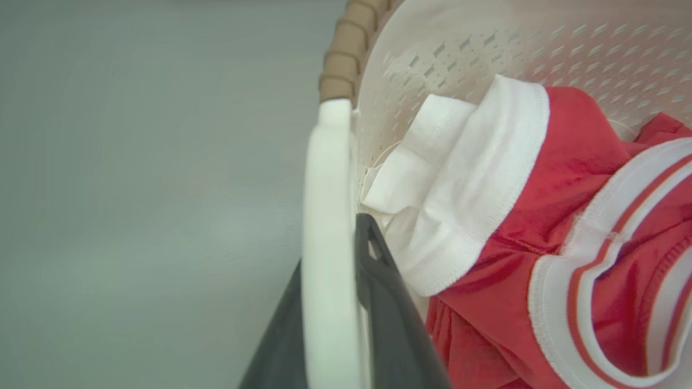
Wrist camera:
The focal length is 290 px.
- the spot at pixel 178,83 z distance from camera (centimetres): 37
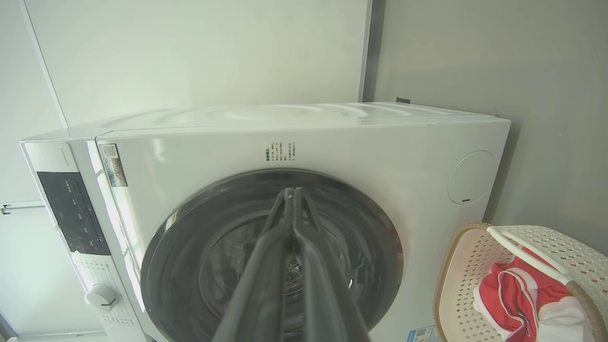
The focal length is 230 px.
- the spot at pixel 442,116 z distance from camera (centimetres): 51
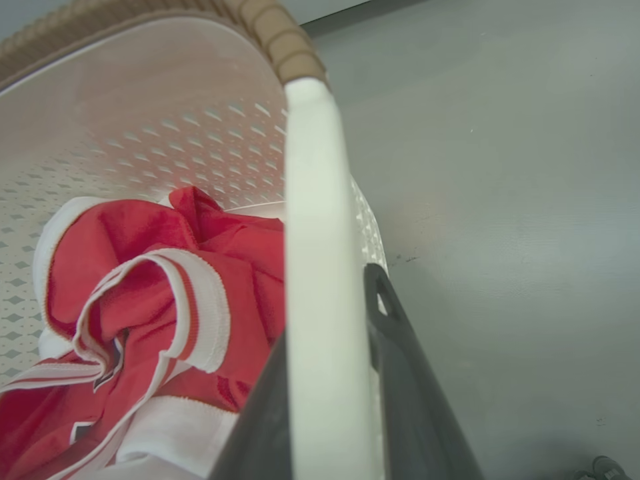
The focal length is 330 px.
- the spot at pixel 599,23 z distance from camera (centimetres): 30
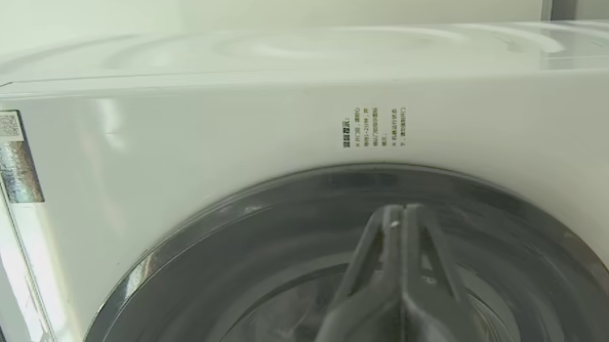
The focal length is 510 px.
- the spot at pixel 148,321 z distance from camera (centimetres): 43
